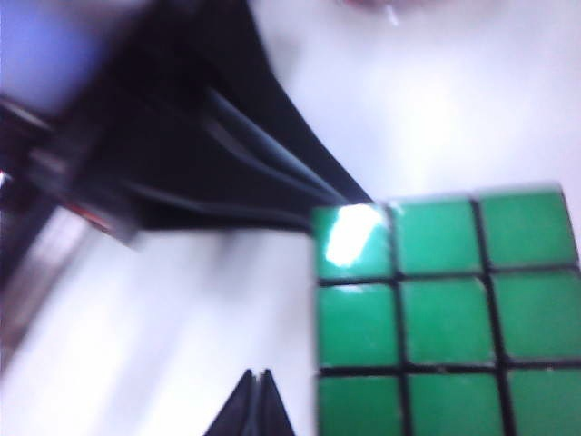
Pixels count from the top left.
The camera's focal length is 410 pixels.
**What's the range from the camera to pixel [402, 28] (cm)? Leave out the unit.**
18.5

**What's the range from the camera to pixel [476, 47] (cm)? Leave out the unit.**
17.4

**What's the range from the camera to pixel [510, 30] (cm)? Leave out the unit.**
17.3

